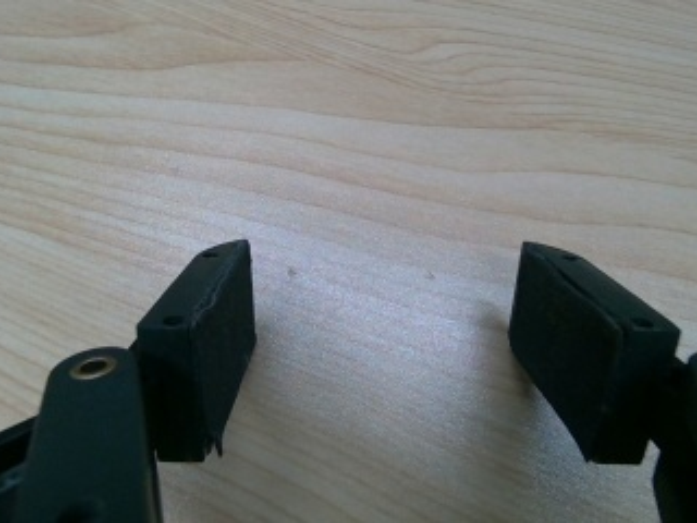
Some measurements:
<question>Which is further into the scene, the surface at (469,397) or the surface at (615,232)?</question>
<answer>The surface at (615,232)</answer>
<question>Where along the depth axis is the surface at (641,358), counting from the camera?</question>
<answer>6.4 cm</answer>
<question>Give me the range from the camera to the surface at (44,153).</question>
<answer>13.2 cm</answer>
<question>At what distance from the camera does the surface at (584,123) appear?</question>
<answer>13.9 cm</answer>
<question>How far away does the surface at (676,393) sit from the point where this was shot?</question>
<answer>6.3 cm</answer>
<question>What depth does the camera see the surface at (532,277) at?</question>
<answer>8.5 cm</answer>
